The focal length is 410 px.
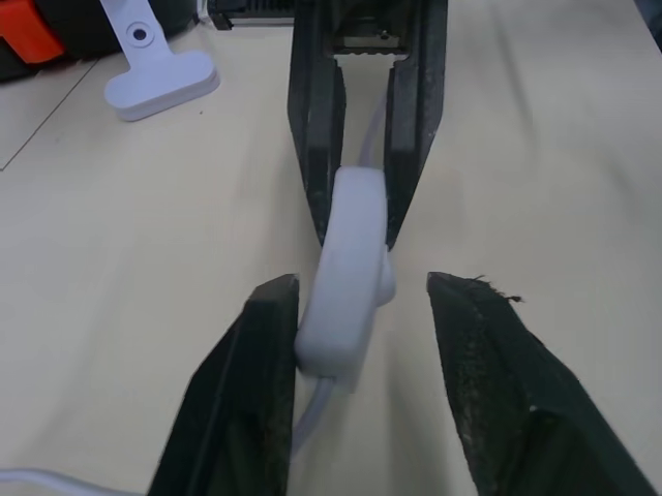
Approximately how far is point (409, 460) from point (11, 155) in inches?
11.70

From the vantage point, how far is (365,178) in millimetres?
105

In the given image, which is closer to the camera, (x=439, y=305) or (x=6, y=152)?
(x=439, y=305)

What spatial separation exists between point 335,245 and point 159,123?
218 mm

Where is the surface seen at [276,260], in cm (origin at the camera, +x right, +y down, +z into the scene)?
(-2.5, 0.5, 18.6)

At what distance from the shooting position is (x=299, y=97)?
4.44 inches

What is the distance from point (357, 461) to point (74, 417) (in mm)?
111

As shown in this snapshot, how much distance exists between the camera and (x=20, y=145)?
267 mm

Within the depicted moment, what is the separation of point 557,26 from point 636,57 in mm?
51

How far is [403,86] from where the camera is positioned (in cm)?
10.8

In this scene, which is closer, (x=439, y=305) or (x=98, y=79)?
(x=439, y=305)

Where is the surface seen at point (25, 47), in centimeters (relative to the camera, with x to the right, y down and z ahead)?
(-21.1, -14.1, 27.8)

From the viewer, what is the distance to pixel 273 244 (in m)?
0.192

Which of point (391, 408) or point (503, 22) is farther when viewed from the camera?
point (503, 22)

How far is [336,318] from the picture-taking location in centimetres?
7.9

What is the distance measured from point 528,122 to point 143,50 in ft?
0.809

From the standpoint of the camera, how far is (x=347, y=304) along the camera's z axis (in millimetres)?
81

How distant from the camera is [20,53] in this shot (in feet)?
0.928

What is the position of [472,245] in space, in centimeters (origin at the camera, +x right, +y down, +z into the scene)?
(6.1, -0.2, 17.6)

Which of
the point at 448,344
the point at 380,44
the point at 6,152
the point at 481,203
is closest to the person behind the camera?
the point at 448,344

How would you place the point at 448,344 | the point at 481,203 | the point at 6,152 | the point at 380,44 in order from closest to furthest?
the point at 448,344
the point at 380,44
the point at 481,203
the point at 6,152

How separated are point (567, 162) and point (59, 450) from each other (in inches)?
9.87

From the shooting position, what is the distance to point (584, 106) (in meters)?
0.215
